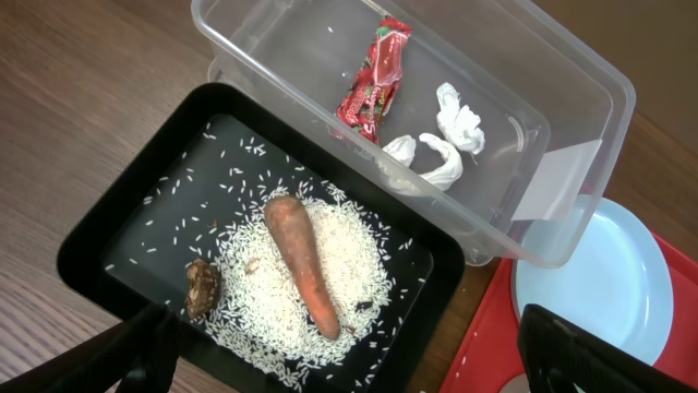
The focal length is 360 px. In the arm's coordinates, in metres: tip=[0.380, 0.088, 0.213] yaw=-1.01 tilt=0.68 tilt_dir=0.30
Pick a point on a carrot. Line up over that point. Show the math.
Carrot: pixel (300, 262)
Where the gripper would land: (297, 286)
Offset right in the picture ≈ 0.001 m
Offset up in the picture ≈ 0.019 m
Picture right, in the arm's axes = (cos(yaw), sin(yaw)) = (cos(-1.01), sin(-1.01)) = (0.532, -0.847)
Picture up, in the arm's axes = (-sin(yaw), cos(yaw)) = (0.847, 0.532)
Move = offset right × picture right + offset up × picture up = 0.001 × (0.532, -0.847) + 0.019 × (0.847, 0.532) = (0.017, 0.009) m
Goal = tip + move = (0.380, 0.088) + (0.017, 0.009) = (0.397, 0.097) m
Distance to move = √(0.017² + 0.009²) = 0.019 m
Already lined up (within 0.02 m)? 0.019 < 0.02, so yes
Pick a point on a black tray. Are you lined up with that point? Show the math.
Black tray: pixel (109, 218)
Where the gripper would land: (297, 286)
Offset right in the picture ≈ -0.147 m
Offset up in the picture ≈ 0.051 m
Picture right, in the arm's axes = (cos(yaw), sin(yaw)) = (cos(-1.01), sin(-1.01)) = (0.532, -0.847)
Picture up, in the arm's axes = (-sin(yaw), cos(yaw)) = (0.847, 0.532)
Move = offset right × picture right + offset up × picture up = -0.147 × (0.532, -0.847) + 0.051 × (0.847, 0.532) = (-0.035, 0.152) m
Goal = tip + move = (0.380, 0.088) + (-0.035, 0.152) = (0.345, 0.240) m
Distance to move = √((-0.035)² + 0.152²) = 0.156 m
Lined up (within 0.02 m)? 0.156 ≥ 0.02, so no
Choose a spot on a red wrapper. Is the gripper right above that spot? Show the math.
Red wrapper: pixel (374, 76)
Where the gripper would land: (297, 286)
Offset right in the picture ≈ 0.066 m
Offset up in the picture ≈ 0.194 m
Picture right, in the arm's axes = (cos(yaw), sin(yaw)) = (cos(-1.01), sin(-1.01)) = (0.532, -0.847)
Picture up, in the arm's axes = (-sin(yaw), cos(yaw)) = (0.847, 0.532)
Move = offset right × picture right + offset up × picture up = 0.066 × (0.532, -0.847) + 0.194 × (0.847, 0.532) = (0.199, 0.047) m
Goal = tip + move = (0.380, 0.088) + (0.199, 0.047) = (0.579, 0.135) m
Distance to move = √(0.199² + 0.047²) = 0.204 m
Lined up (within 0.02 m)? 0.204 ≥ 0.02, so no
